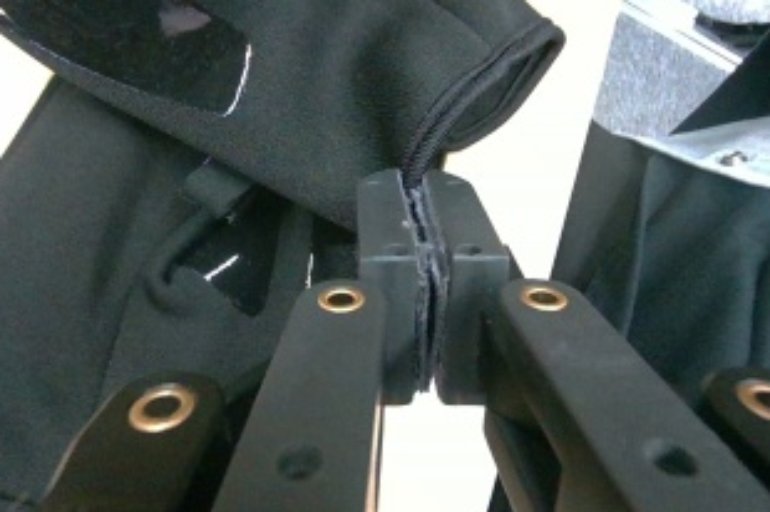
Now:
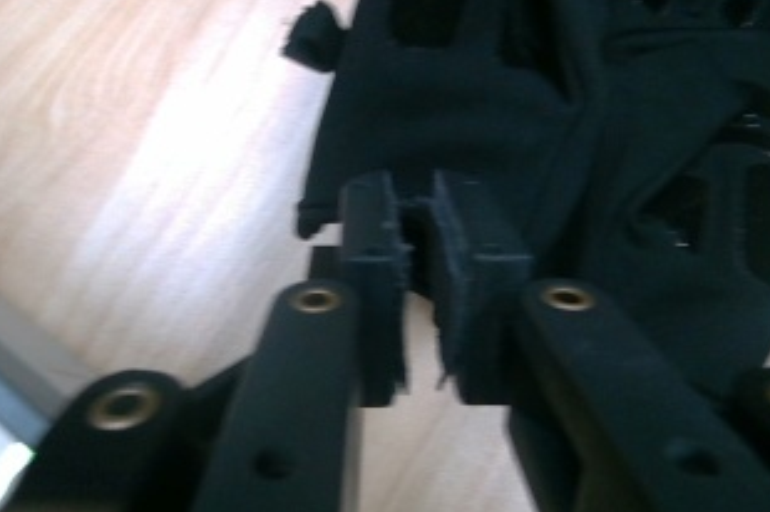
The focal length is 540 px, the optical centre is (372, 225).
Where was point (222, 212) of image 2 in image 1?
out of view
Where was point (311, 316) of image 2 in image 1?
on the gripper
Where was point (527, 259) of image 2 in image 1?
on the gripper
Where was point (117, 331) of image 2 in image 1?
out of view
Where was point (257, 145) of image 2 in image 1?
out of view
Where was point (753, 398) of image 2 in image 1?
on the gripper
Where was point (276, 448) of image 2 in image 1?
on the gripper
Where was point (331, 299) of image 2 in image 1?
on the gripper
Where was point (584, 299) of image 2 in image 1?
on the gripper
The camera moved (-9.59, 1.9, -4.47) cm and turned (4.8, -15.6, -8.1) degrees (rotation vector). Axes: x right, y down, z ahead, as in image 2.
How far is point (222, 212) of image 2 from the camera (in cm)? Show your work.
Same point in image 1: out of view, so can't triangulate
Estimated depth ~ 18.1 cm
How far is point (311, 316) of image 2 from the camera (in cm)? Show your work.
Same point in image 1: it moves with the camera, so can't triangulate
Estimated depth ~ 7.3 cm
